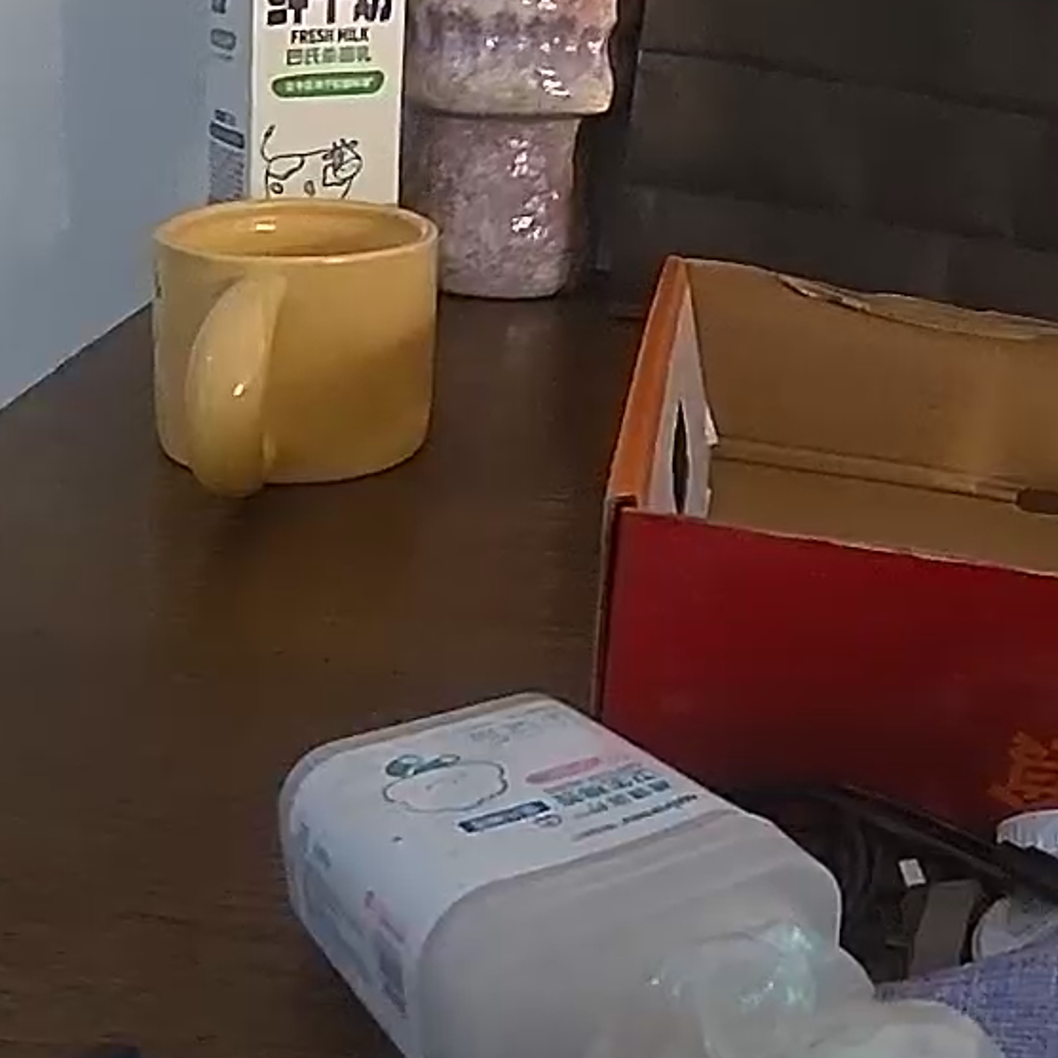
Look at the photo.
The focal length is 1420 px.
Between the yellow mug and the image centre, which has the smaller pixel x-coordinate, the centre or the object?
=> the object
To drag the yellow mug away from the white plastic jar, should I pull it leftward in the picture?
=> yes
